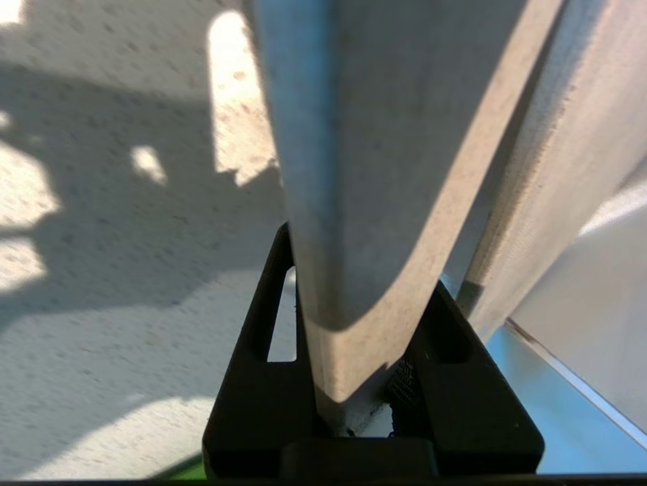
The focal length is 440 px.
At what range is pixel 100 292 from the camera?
0.174 metres

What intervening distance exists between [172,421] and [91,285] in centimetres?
10.0

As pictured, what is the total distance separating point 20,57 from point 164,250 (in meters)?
0.085

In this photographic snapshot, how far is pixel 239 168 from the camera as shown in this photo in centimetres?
18.4

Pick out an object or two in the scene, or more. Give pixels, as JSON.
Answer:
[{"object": "cutting board", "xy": [379, 169]}]

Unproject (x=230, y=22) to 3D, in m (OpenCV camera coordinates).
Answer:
(-0.034, -0.079, 0.154)

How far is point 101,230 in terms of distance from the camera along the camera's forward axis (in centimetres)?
16.3

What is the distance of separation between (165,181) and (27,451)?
0.460 feet

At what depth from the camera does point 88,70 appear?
0.442 ft

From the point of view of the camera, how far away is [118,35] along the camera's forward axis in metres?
0.135

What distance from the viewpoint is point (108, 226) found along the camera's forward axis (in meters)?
0.163

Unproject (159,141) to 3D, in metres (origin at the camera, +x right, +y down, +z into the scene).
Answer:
(-0.062, -0.038, 0.159)

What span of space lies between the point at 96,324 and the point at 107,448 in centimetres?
7.8

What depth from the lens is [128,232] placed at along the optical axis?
0.554ft

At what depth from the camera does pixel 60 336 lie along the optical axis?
172mm
